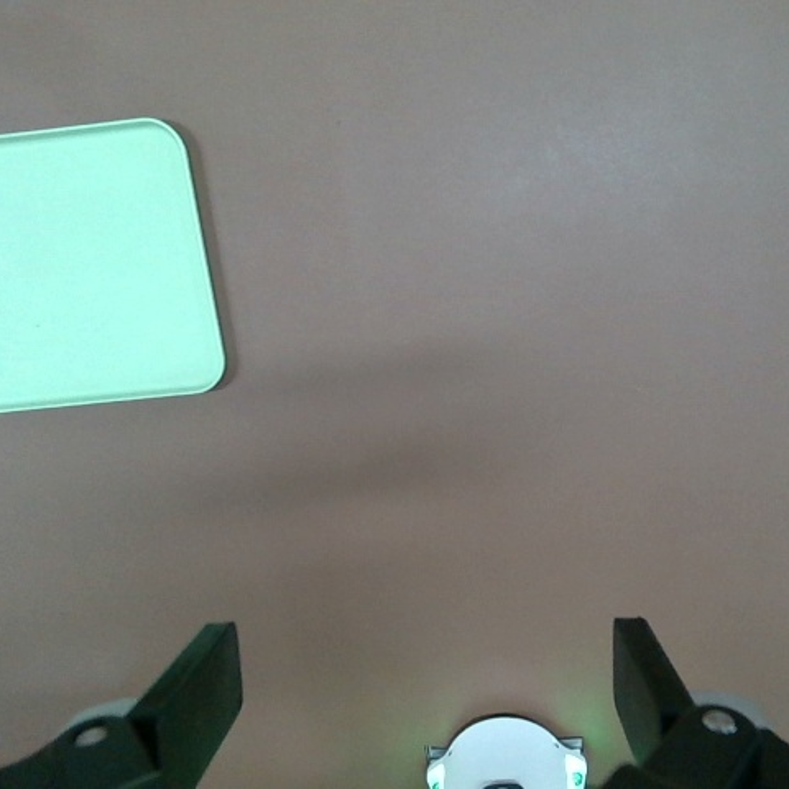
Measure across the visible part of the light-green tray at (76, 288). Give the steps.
Physical size ≈ 26.8 cm
Edge pixels: (57, 130), (83, 403)
Size in the image = √((83 − 57)² + (403 − 130)²) = 274 px
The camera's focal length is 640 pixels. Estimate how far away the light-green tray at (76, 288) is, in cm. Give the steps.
Depth = focal length × physical size / size in the image = 640 × 26.8 / 274 = 62.6 cm
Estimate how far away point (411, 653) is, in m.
0.719
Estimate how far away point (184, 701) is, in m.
0.120
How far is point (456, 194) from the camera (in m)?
0.603
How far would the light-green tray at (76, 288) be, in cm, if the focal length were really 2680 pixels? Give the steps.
Depth = focal length × physical size / size in the image = 2680 × 26.8 / 274 = 262.1 cm
